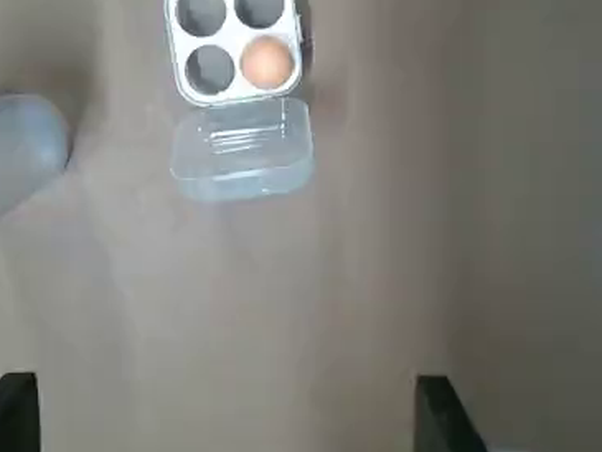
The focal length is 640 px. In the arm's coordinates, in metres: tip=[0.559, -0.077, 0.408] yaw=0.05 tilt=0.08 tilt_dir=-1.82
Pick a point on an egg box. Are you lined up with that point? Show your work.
Egg box: pixel (246, 147)
Going straight down, the gripper lands at: (269, 167)
Error right in the image ≈ -0.022 m
Error up in the image ≈ -0.001 m
Image right, in the arm's axes = (cos(yaw), sin(yaw)) = (cos(0.05), sin(0.05)) = (0.999, 0.050)
Image up, in the arm's axes = (-sin(yaw), cos(yaw)) = (-0.050, 0.999)
Move = error right × image right + error up × image up = -0.022 × (0.999, 0.050) + (-0.001) × (-0.050, 0.999) = (-0.022, -0.002) m
New position = tip + move = (0.559, -0.077) + (-0.022, -0.002) = (0.537, -0.079) m
Distance to move = √((-0.022)² + (-0.002)²) = 0.022 m
Lined up (within 0.02 m)? 0.022 ≥ 0.02, so no
